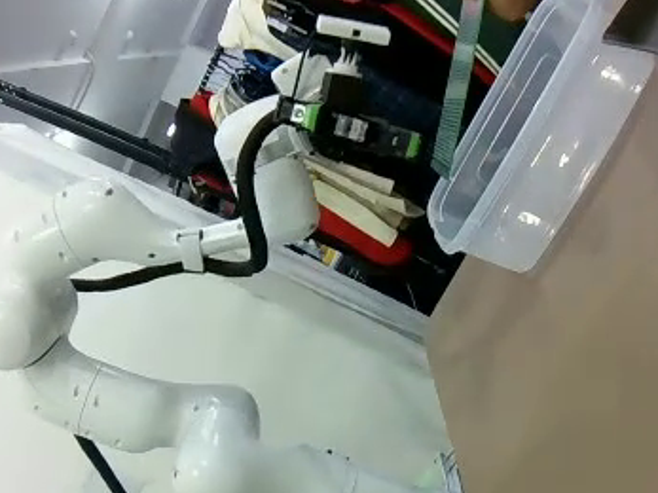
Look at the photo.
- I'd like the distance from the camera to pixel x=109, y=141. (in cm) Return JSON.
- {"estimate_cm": 219.9}
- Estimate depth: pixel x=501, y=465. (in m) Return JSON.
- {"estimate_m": 0.600}
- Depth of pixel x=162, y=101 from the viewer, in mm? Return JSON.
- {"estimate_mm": 6074}
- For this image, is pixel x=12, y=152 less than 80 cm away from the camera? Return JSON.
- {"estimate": false}
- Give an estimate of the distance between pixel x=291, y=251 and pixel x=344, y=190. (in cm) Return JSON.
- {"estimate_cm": 47.6}
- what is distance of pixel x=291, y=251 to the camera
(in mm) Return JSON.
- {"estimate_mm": 2420}
